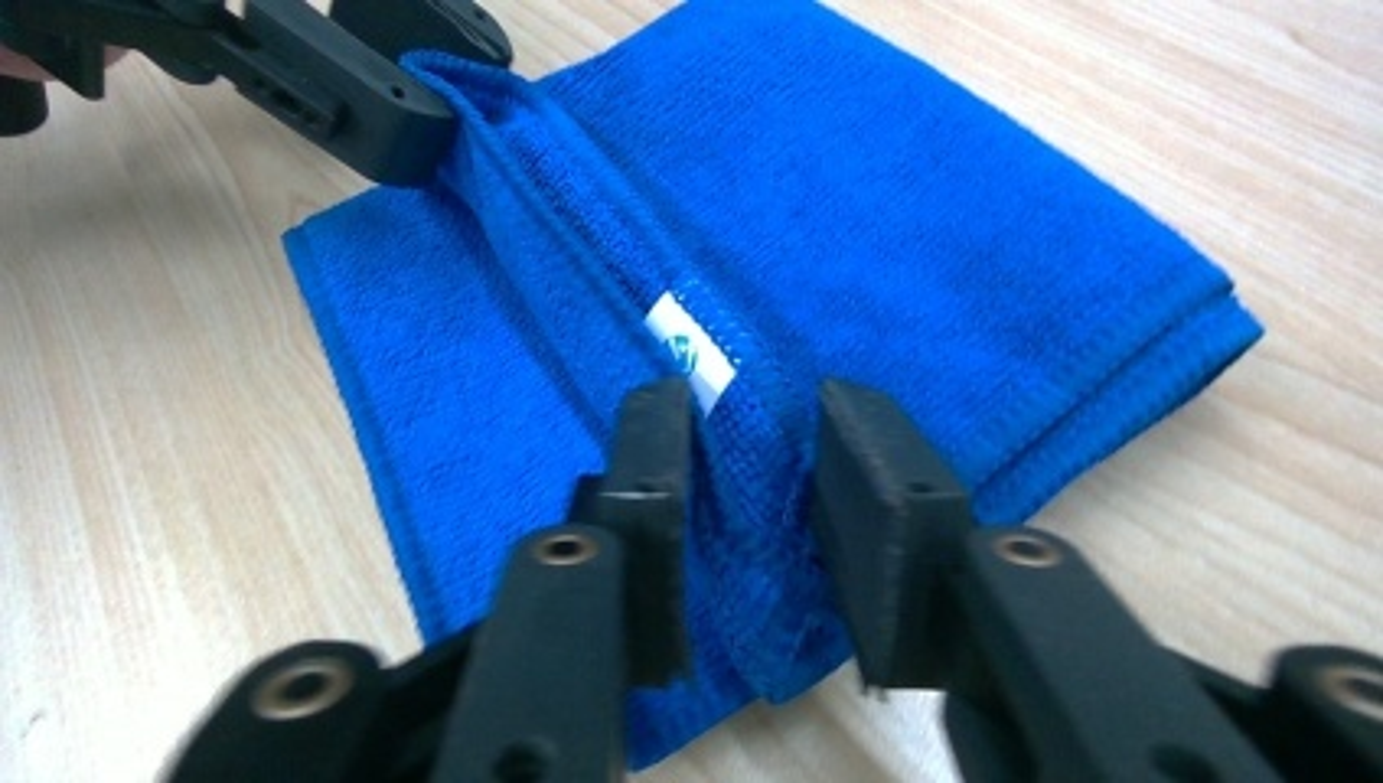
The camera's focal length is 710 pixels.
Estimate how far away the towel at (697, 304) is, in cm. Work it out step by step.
Actual span ≈ 14.7 cm
Opposite edges: (388, 541), (971, 96)
Apparent span = √((971 - 388)² + (541 - 96)²) = 733 px
Depth = focal length · actual span / apparent span = 710 · 14.7 / 733 = 14.2 cm
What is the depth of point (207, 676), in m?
0.133
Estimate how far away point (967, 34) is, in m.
0.206
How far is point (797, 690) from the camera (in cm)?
9.6
